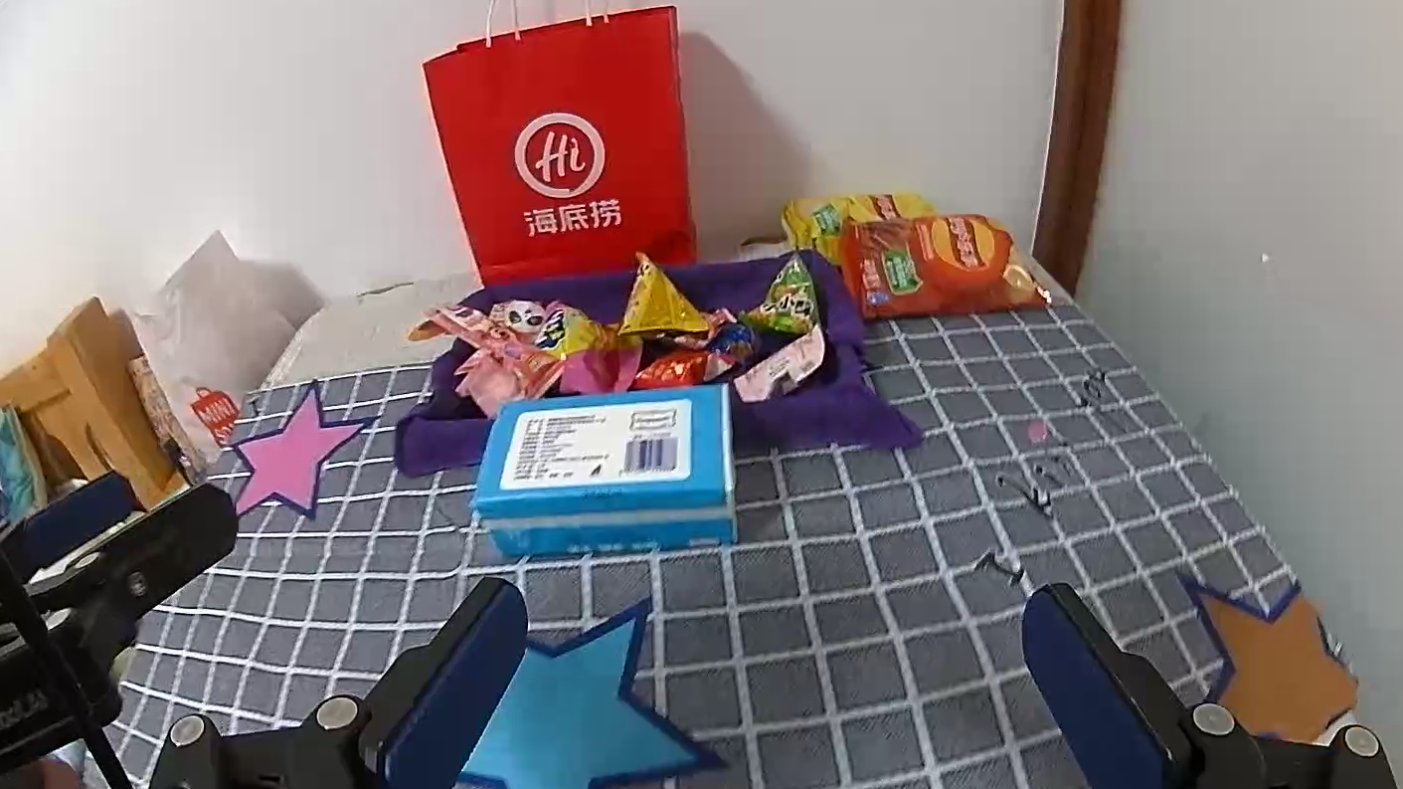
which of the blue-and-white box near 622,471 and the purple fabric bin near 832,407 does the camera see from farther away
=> The purple fabric bin
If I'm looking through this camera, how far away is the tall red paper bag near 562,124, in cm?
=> 47.5 centimetres
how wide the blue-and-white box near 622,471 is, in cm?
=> 9.8 centimetres
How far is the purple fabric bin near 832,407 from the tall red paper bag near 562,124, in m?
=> 0.344 metres
